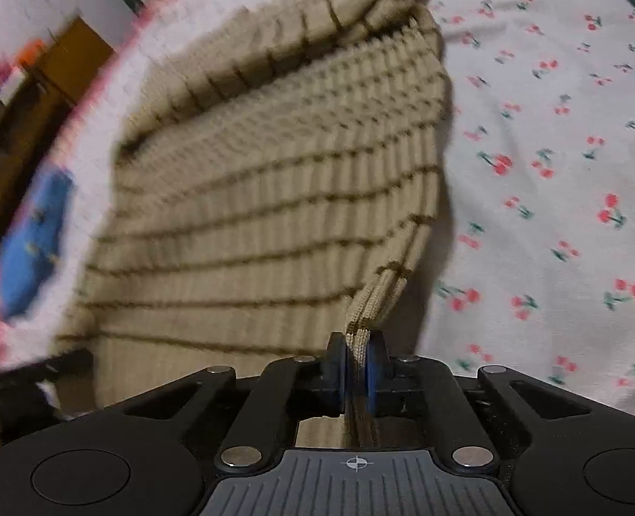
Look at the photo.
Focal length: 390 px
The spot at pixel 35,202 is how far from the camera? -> The spot at pixel 35,202 sits about 49.3 centimetres away.
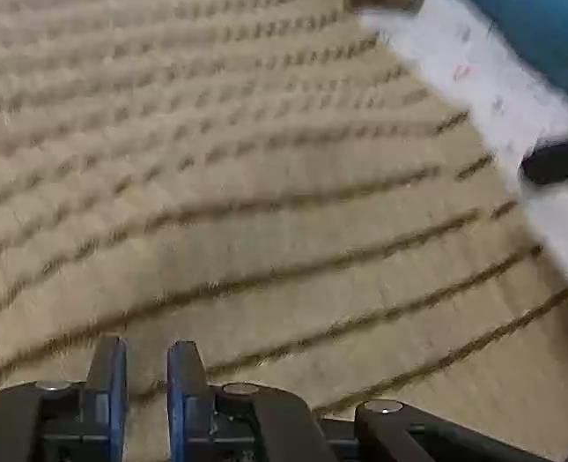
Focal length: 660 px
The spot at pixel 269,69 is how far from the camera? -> The spot at pixel 269,69 sits about 35.3 centimetres away.
